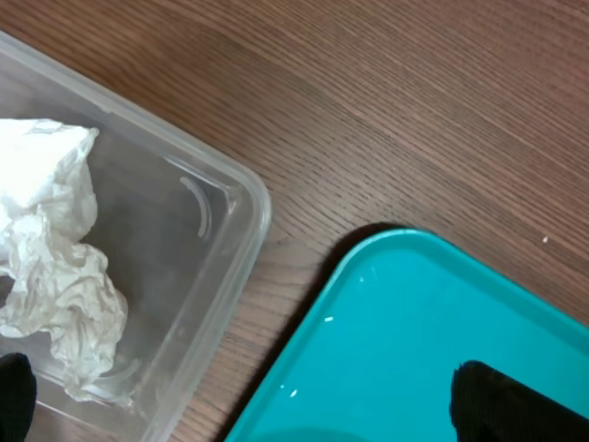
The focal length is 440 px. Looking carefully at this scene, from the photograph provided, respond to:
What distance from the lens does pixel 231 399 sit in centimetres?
29.1

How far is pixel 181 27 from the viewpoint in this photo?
0.27 m

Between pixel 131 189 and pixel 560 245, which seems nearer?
pixel 131 189

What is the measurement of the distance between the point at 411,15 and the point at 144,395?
30.1cm

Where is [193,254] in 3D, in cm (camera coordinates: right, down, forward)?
(-6.5, 2.1, 27.4)

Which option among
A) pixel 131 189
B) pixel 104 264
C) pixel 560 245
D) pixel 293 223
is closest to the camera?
pixel 104 264

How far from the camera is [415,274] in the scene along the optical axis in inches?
11.79

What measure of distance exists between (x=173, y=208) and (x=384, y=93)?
0.15 m

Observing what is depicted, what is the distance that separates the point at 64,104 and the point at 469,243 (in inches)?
10.91

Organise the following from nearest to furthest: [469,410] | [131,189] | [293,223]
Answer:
1. [469,410]
2. [131,189]
3. [293,223]

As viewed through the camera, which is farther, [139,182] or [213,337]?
[139,182]

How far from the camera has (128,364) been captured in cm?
27.3

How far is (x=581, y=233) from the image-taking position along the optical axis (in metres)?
0.32

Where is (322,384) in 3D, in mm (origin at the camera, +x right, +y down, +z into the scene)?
(18, 110, 296)

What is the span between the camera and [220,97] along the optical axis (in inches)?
10.76

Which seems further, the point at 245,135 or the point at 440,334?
the point at 440,334

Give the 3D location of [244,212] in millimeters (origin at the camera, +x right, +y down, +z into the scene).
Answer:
(-32, -5, 276)

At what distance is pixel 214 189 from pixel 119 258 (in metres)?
0.07

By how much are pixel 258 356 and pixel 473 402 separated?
0.22m

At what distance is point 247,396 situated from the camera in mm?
293

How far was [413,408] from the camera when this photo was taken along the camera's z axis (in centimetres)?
30.8

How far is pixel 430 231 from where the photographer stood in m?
0.30

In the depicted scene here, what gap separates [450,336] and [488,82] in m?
0.17
